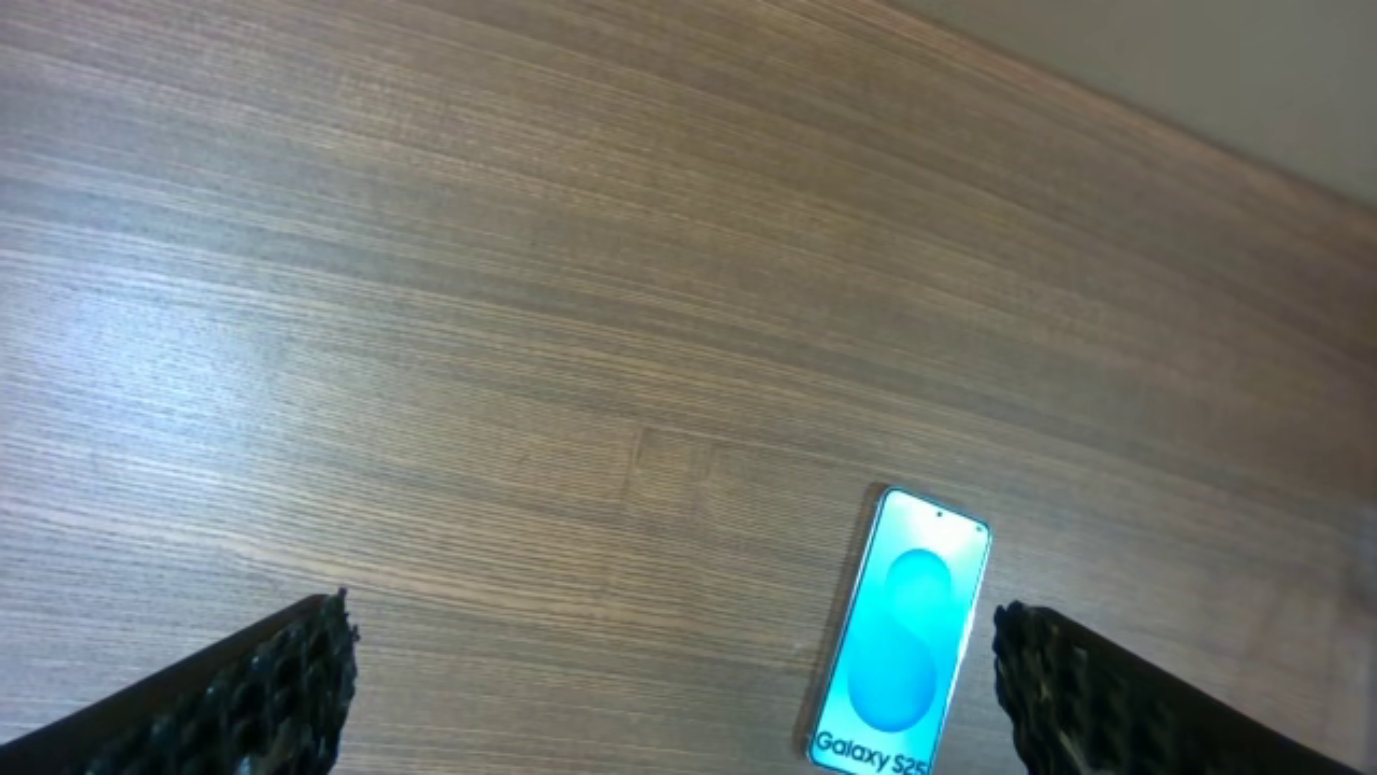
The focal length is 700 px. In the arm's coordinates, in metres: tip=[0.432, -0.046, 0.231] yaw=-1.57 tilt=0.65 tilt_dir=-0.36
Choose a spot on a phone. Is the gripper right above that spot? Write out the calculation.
Phone: at (906, 625)
Where the gripper would land: (551, 534)
Error right in the image ~ 0.184 m
Error up in the image ~ -0.049 m
Image right, in the arm's axes = (cos(yaw), sin(yaw)) = (cos(-1.57), sin(-1.57)) = (0.001, -1.000)
Image up, in the arm's axes = (-sin(yaw), cos(yaw)) = (1.000, 0.001)
Move = error right * image right + error up * image up = 0.184 * (0.001, -1.000) + (-0.049) * (1.000, 0.001) = (-0.049, -0.184) m
Target = tip + move = (0.432, -0.046) + (-0.049, -0.184) = (0.383, -0.230) m
Distance to move = sqrt((-0.049)**2 + (-0.184)**2) = 0.190 m
Lined up (within 0.02 m)? 0.190 >= 0.02, so no
